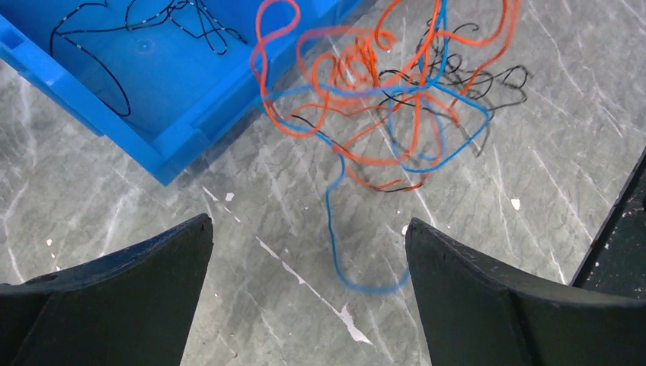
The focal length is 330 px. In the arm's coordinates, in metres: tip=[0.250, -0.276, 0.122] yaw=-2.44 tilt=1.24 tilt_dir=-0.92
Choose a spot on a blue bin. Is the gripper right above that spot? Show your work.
Blue bin: pixel (189, 87)
Spot straight below the gripper: (295, 255)
Gap right in the picture ≈ -0.094 m
Gap up in the picture ≈ 0.135 m
Picture right, in the arm's axes = (cos(yaw), sin(yaw)) = (cos(-2.44), sin(-2.44)) = (-0.764, -0.645)
Picture up, in the arm's axes = (-sin(yaw), cos(yaw)) = (0.645, -0.764)
Move = gap right * picture right + gap up * picture up = -0.094 * (-0.764, -0.645) + 0.135 * (0.645, -0.764) = (0.159, -0.043) m
Goal = tip + move = (0.250, -0.276) + (0.159, -0.043) = (0.409, -0.319) m
Distance to move = sqrt(0.159^2 + (-0.043)^2) = 0.165 m
Lined up (within 0.02 m)? 0.165 >= 0.02, so no
